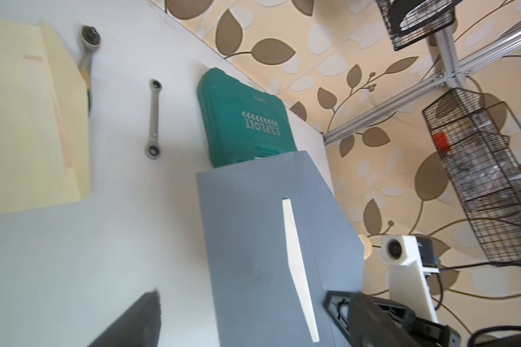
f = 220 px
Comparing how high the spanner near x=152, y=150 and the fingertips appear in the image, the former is higher.
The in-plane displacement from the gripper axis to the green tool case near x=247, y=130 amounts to 1.4 cm to the left and 3.4 cm down.
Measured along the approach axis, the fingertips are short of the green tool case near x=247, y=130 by 37.5 cm.
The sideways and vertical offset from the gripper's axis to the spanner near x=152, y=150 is 15.8 cm to the left and 3.3 cm down.
